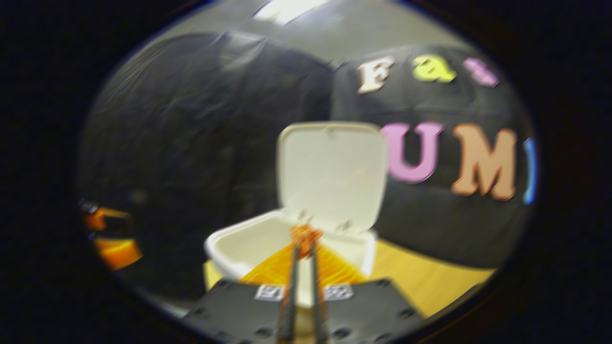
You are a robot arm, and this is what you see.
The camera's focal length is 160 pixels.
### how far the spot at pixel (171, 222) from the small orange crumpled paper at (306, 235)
About 40.9 in.

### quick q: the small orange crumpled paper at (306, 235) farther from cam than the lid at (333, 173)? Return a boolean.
False

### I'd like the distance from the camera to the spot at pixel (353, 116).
About 35.6 in.

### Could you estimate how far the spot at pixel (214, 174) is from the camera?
About 33.5 in.

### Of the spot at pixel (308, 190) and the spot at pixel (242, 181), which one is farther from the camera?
The spot at pixel (242, 181).

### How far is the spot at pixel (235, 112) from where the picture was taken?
About 32.3 in.

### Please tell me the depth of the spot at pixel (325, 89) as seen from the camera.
About 42.0 in.

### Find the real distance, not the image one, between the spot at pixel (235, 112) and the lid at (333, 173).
About 34.7 in.

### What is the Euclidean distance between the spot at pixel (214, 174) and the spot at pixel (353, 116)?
About 38.3 in.

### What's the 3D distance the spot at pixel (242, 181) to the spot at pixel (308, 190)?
About 29.1 in.

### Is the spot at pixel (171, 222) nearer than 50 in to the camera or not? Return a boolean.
True

